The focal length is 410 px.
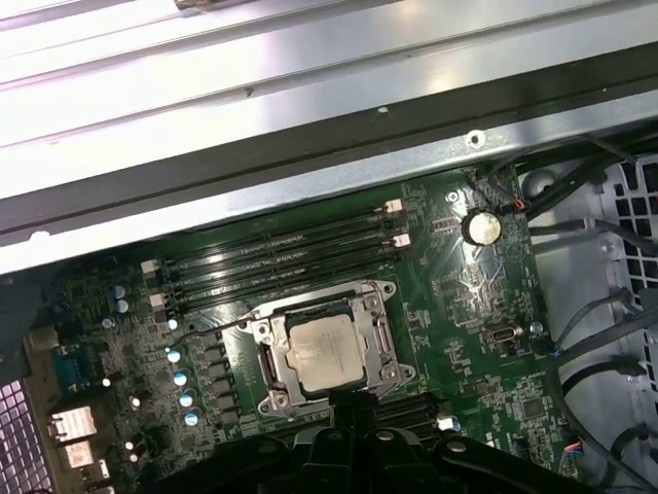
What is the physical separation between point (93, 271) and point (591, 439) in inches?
13.17

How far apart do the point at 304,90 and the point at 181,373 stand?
0.203 m

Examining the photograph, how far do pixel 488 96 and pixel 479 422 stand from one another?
0.230 metres

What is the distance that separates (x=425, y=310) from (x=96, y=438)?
0.704ft

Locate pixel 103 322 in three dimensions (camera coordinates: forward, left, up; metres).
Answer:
(0.254, 0.142, -0.044)

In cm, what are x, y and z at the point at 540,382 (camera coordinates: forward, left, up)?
(26.6, -14.0, -8.6)

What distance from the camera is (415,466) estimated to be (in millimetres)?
96

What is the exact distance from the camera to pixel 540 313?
25.8 cm

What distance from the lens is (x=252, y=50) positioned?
0.904 feet

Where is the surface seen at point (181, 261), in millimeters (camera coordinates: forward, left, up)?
(253, 92, -6)

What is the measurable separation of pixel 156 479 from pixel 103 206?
0.749 ft

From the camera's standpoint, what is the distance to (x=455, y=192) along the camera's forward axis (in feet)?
0.840

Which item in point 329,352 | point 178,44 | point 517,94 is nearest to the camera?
point 517,94

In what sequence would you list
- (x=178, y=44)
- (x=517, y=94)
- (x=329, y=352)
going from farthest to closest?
(x=178, y=44), (x=329, y=352), (x=517, y=94)

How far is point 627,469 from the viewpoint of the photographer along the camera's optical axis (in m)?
0.251

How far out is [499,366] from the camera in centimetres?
26.5

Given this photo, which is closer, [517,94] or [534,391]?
[517,94]

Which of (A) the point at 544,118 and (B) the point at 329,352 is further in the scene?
(B) the point at 329,352

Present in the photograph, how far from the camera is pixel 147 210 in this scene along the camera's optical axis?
4.15 inches

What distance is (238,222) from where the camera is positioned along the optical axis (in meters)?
0.255

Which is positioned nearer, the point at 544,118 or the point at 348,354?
the point at 544,118

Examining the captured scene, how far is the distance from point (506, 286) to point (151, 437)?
0.248 metres

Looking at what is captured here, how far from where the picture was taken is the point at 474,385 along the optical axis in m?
0.265
